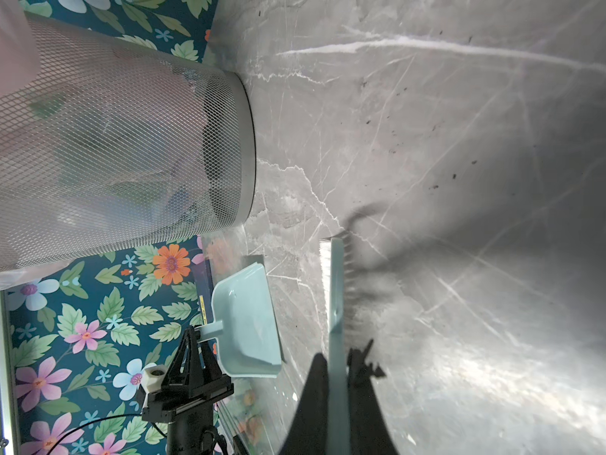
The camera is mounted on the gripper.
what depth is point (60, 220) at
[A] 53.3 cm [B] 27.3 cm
[B] 27.3 cm
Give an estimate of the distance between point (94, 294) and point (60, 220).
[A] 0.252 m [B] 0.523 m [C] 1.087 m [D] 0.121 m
[B] 0.523 m
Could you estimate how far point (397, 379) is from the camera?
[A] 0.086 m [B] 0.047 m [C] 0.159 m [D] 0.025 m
[C] 0.159 m
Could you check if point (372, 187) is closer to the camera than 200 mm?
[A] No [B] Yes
[B] Yes
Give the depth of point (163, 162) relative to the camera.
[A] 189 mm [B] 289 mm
[B] 289 mm
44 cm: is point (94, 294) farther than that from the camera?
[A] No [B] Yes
[B] Yes
